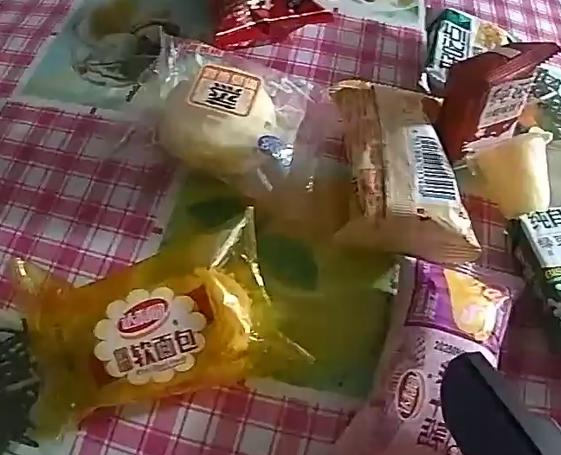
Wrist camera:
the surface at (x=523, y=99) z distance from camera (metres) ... 0.25
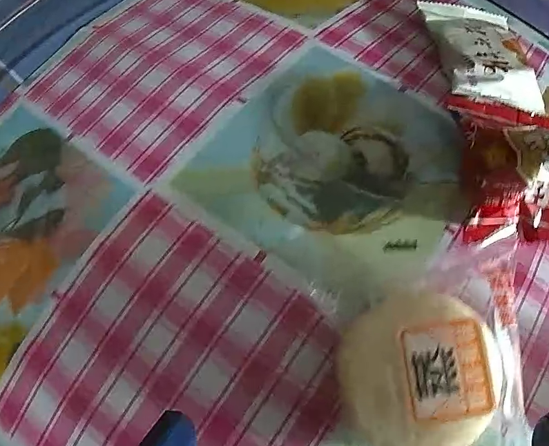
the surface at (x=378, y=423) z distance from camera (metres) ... 0.11
